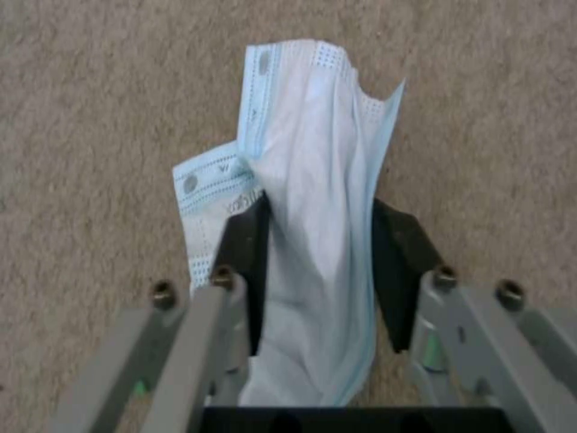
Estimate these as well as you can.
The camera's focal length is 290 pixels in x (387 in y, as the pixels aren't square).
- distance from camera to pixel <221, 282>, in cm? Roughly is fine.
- Its depth is about 8 cm.
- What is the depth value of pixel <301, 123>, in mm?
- I'd estimate 117 mm.
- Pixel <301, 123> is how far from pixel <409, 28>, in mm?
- I get 63 mm.
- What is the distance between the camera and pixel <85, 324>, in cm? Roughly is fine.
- 13 cm, roughly.
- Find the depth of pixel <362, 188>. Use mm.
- It's roughly 114 mm from the lens.
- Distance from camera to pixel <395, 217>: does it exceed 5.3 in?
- No.
